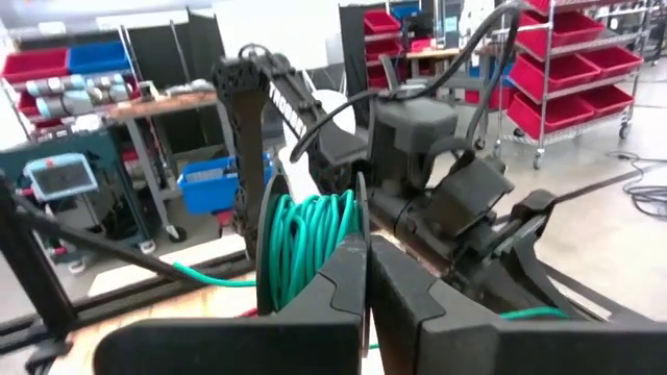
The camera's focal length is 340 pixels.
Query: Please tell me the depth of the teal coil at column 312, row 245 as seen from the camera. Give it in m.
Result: 0.11
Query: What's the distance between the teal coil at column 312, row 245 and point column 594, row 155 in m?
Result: 3.61
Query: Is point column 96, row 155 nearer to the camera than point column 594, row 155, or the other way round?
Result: point column 96, row 155
